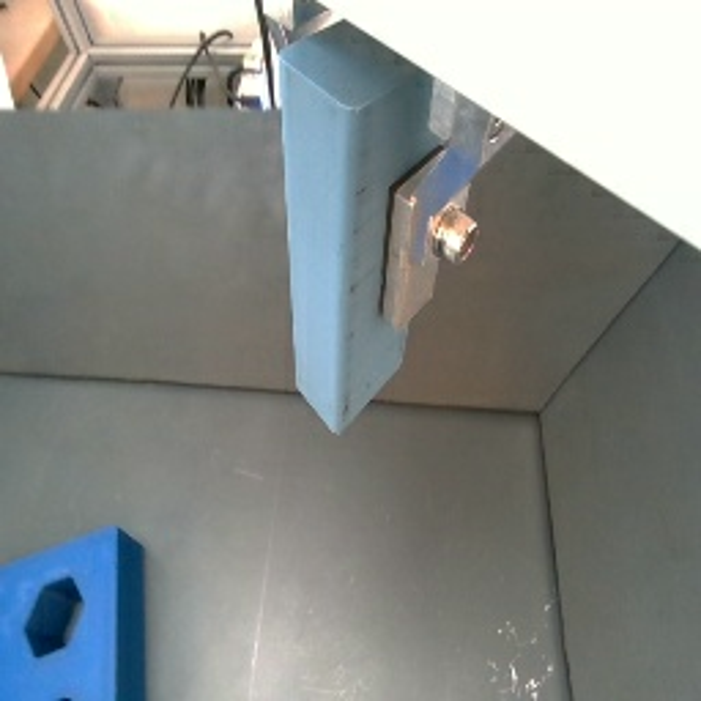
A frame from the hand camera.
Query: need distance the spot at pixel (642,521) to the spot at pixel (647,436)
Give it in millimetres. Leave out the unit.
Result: 51
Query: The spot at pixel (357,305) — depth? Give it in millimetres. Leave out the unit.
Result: 137
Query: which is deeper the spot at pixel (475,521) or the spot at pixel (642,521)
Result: spot at pixel (475,521)
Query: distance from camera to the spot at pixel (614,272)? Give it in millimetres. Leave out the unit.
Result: 379
